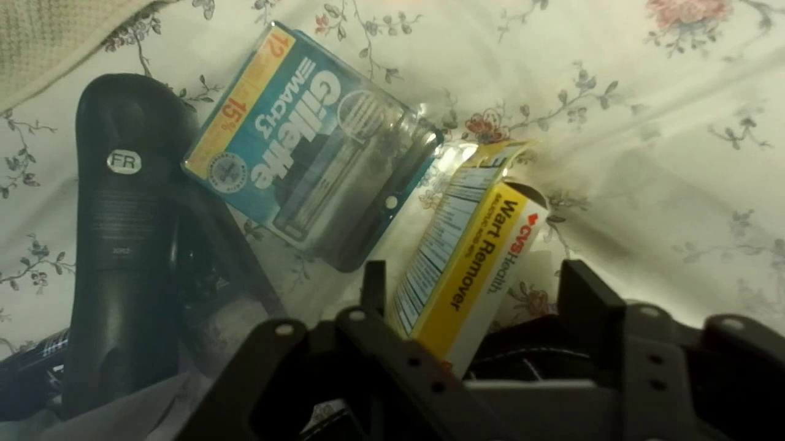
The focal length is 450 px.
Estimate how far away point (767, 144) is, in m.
0.228
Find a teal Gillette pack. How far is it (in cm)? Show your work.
Location: (311, 152)
Edge pixels: (226, 91), (398, 209)
Apparent size = √((398 - 226)² + (209 - 91)²) = 209 px
Physical size ≈ 11.1 cm
Depth = focal length × physical size / apparent size = 450 × 11.1 / 209 = 23.9 cm
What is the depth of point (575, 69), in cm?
23.8
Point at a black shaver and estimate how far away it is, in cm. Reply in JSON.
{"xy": [137, 127], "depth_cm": 23.3}
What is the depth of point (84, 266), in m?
0.230
